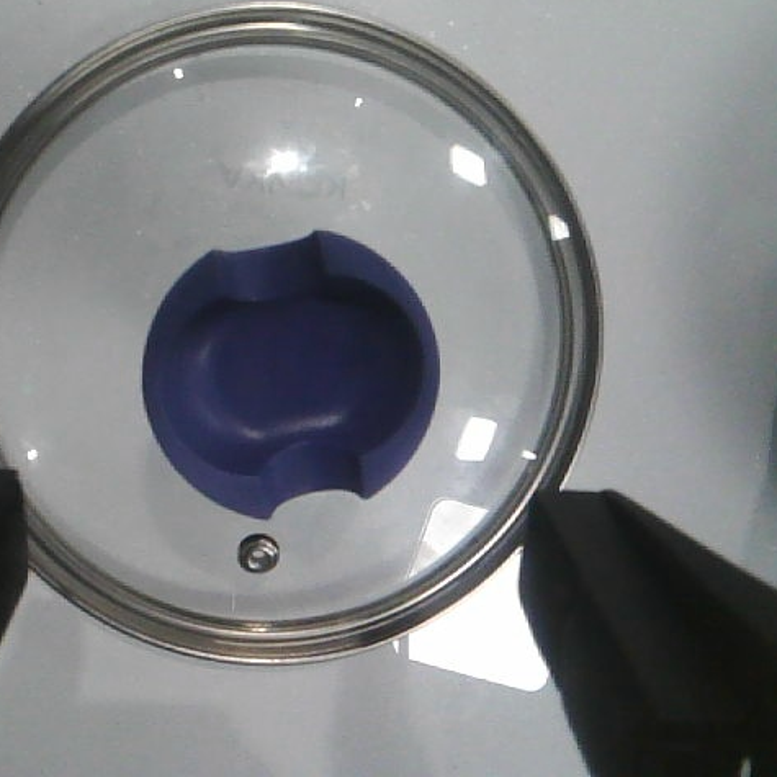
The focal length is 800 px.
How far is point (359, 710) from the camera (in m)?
0.237
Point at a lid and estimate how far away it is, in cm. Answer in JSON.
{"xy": [270, 306], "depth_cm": 17.3}
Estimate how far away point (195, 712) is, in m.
0.234
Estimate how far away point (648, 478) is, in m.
0.236
